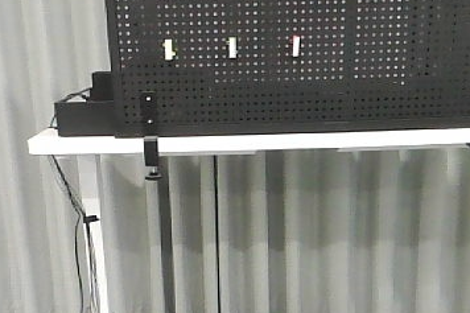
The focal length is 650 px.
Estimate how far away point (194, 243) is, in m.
2.171
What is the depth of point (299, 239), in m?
2.160
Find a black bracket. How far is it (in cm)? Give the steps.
Location: (148, 99)
Edge pixels: (147, 91), (152, 180)
Size in the image = sqrt((152 - 147)^2 + (180 - 91)^2) = 89 px
True size: about 18.0 cm
Distance from the camera = focal length * true size / size in the image = 650 * 18.0 / 89 = 131.5 cm
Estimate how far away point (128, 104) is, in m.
1.340
